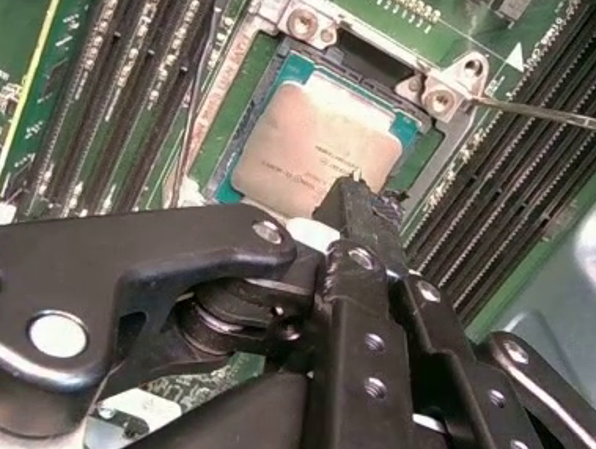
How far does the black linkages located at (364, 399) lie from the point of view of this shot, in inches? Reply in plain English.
That's 3.0 inches.
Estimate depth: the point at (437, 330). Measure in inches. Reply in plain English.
Close to 4.5 inches.
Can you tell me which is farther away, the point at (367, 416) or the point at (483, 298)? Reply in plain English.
The farther one is the point at (483, 298).
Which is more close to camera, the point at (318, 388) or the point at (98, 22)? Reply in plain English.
Pretty sure it's the point at (318, 388).
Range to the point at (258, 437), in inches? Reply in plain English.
2.9 inches.
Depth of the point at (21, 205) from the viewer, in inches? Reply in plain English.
It's about 7.7 inches away.
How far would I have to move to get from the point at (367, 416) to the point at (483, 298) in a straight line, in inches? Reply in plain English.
It's about 6.2 inches.
